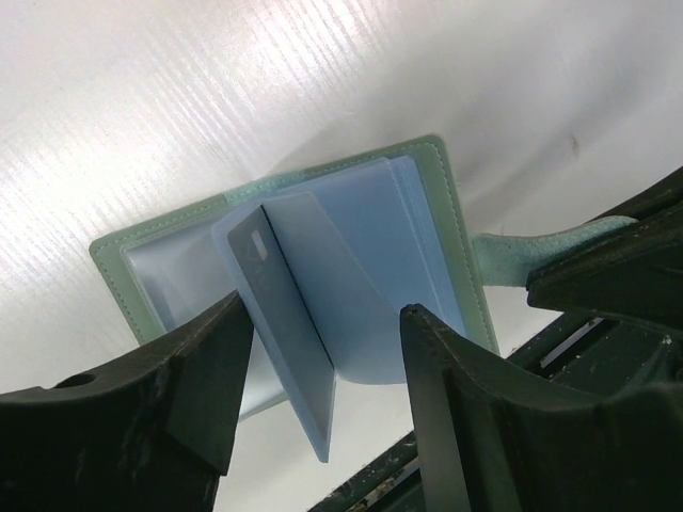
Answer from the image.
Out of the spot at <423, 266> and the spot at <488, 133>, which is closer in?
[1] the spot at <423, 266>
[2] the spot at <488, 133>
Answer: [1]
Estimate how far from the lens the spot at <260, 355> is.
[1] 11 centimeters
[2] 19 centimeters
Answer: [2]
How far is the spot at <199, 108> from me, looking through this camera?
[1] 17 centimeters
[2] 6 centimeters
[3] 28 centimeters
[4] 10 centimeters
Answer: [1]
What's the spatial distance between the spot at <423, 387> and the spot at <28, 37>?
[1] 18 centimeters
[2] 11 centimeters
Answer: [1]
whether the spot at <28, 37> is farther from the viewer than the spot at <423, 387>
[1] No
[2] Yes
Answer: [2]
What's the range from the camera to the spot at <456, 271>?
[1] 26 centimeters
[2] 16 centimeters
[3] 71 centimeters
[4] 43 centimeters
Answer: [2]
